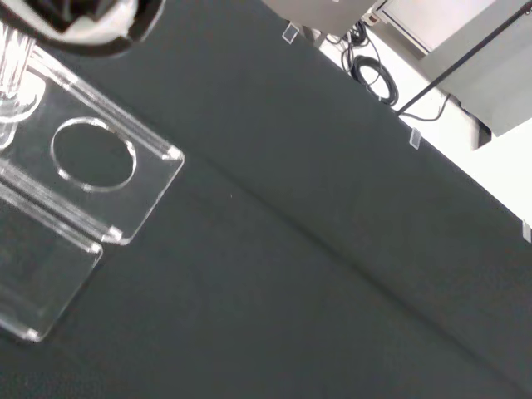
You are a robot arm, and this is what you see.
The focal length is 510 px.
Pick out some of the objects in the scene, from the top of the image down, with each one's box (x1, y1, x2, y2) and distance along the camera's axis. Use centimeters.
- clear acrylic holder: [0, 23, 185, 342]; 44.4 cm
- coiled black cable: [351, 56, 399, 106]; 226.2 cm

